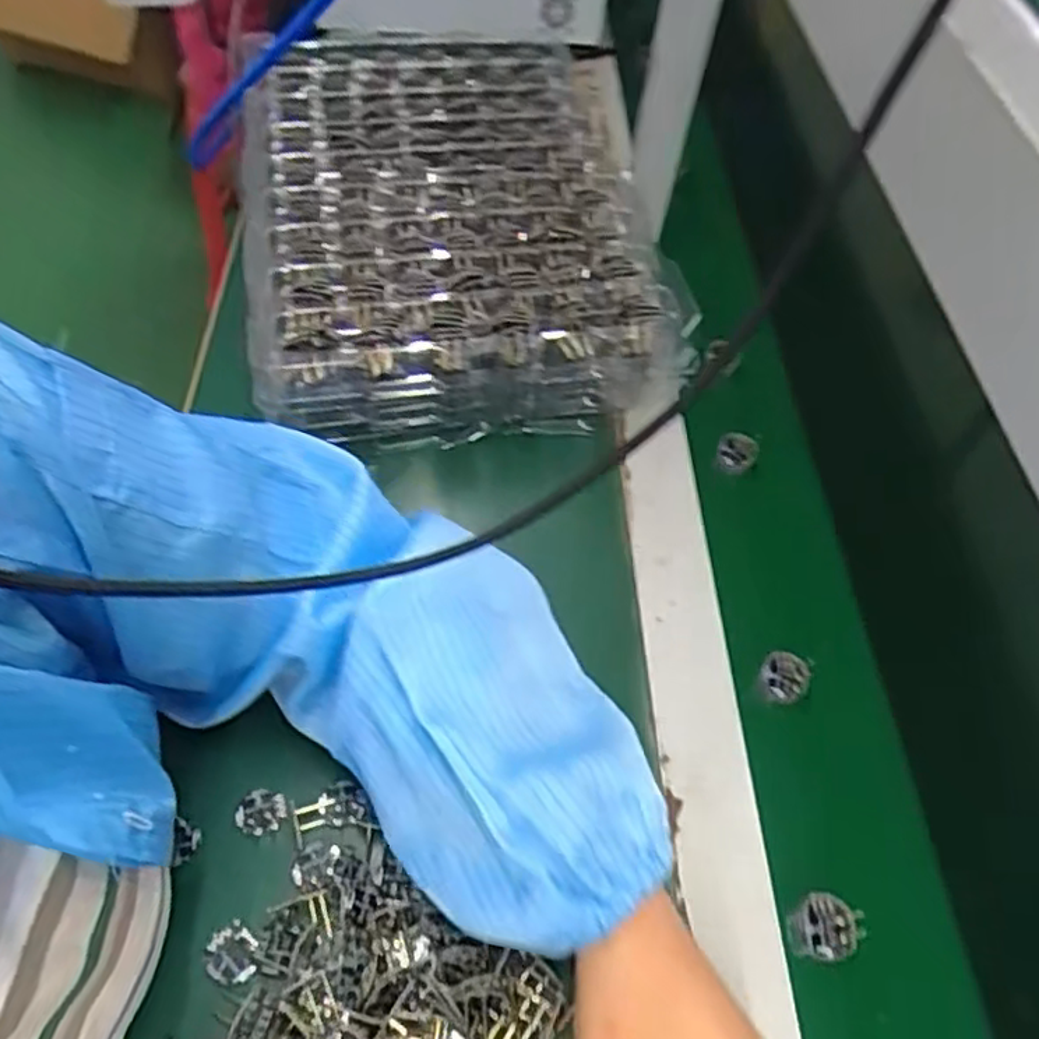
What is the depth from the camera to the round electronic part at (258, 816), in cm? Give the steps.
Edge pixels: (234, 814), (288, 814)
True size across the view ≈ 2.8 cm
Apparent size = 288 - 234 = 54 px
Focal length ≈ 810 px
Depth = focal length * true size / apparent size = 810 * 2.8 / 54 = 42.0 cm
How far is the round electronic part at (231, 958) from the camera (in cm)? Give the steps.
Edge pixels: (233, 920), (233, 987)
True size across the view ≈ 3.1 cm
Apparent size = 987 - 920 = 67 px
Depth = focal length * true size / apparent size = 810 * 3.1 / 67 = 37.5 cm
